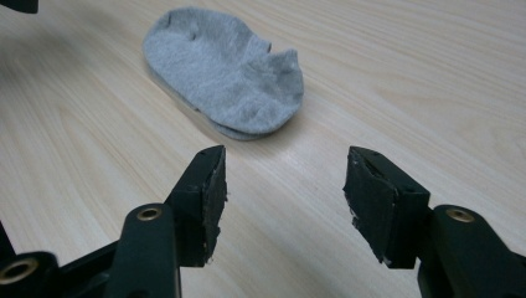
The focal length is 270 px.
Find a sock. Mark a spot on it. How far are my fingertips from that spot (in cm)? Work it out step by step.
Where the fingertips would meet: pixel (283, 169), depth ≈ 11.2 cm
Sock: pixel (226, 68), depth ≈ 20.9 cm
Forward = object depth - fingertip depth = 20.9 - 11.2 = 9.7 cm
Right of the fingertips ≈ -3.7 cm
Down from the fingertips ≈ -7.1 cm
Total distance = √(forward² + right² + down²) = √(9.7² + (-3.7)² + (-7.1)²) = 12.6 cm
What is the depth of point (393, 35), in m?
0.23
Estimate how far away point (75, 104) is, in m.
0.22
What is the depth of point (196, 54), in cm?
22.9
